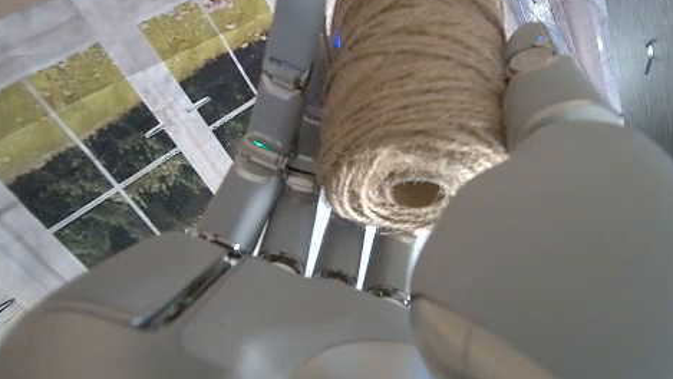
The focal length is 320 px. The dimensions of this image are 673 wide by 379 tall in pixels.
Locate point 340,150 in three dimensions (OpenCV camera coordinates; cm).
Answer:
(0.2, -1.0, 8.8)

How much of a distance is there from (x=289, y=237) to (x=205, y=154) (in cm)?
35.2

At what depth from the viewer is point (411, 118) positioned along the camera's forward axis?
0.261 ft

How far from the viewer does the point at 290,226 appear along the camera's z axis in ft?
0.367

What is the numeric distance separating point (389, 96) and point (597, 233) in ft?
0.175

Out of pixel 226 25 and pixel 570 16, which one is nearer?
pixel 226 25

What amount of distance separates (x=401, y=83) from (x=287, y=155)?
0.149ft

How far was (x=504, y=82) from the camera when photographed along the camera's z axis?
0.088 metres

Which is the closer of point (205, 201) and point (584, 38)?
point (205, 201)

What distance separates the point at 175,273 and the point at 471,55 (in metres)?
0.087

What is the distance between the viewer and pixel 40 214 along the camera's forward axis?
368 millimetres

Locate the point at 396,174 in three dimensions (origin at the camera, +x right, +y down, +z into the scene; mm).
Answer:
(18, -4, 90)

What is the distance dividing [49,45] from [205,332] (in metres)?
0.435

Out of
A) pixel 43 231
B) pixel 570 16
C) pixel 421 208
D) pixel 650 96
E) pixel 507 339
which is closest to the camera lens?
pixel 507 339

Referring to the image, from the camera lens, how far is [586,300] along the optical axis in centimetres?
4.1

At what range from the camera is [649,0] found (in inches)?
53.90

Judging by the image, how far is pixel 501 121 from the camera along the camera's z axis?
8.3 centimetres

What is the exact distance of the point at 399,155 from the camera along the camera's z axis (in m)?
0.083

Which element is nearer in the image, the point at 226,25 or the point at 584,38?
the point at 226,25

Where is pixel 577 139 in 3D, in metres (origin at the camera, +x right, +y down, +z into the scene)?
(0.044, -0.008, 0.055)

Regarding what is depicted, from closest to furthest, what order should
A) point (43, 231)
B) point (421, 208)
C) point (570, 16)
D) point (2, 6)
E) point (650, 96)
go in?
1. point (421, 208)
2. point (2, 6)
3. point (43, 231)
4. point (570, 16)
5. point (650, 96)

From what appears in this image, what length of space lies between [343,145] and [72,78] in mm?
410

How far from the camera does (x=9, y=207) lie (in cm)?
35.9
